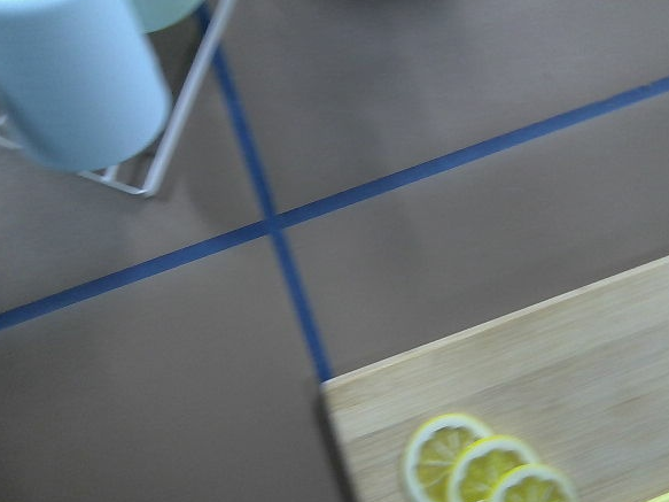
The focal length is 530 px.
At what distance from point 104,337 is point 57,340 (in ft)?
0.095

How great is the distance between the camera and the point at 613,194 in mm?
353

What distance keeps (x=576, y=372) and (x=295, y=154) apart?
22.3 cm

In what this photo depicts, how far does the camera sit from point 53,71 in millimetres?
226

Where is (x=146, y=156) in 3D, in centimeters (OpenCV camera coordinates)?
(-12.1, -6.1, 34.6)

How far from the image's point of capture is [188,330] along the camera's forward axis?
335 mm

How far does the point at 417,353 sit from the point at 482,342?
0.133 ft

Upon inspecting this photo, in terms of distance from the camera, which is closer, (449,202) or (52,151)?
(52,151)

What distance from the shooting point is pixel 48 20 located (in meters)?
0.213

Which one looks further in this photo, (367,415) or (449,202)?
(449,202)

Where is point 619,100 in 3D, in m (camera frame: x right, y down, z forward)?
(0.192, -0.102, 0.360)

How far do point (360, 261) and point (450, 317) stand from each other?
6.8cm

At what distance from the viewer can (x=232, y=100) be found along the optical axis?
0.353 metres

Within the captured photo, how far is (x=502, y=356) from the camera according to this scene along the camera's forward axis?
324 millimetres

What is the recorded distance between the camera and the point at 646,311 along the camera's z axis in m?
0.330

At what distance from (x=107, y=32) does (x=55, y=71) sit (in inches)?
1.07

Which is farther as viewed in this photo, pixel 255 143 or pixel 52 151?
pixel 255 143

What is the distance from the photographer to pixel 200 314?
337 millimetres

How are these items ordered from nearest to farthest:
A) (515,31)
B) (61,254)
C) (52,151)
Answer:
(52,151)
(61,254)
(515,31)

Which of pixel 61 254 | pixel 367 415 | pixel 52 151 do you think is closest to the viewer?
pixel 52 151

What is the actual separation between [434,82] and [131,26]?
196 millimetres

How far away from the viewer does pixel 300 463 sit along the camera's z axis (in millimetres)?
327

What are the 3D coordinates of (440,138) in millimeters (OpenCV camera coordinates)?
(70, -74, 354)
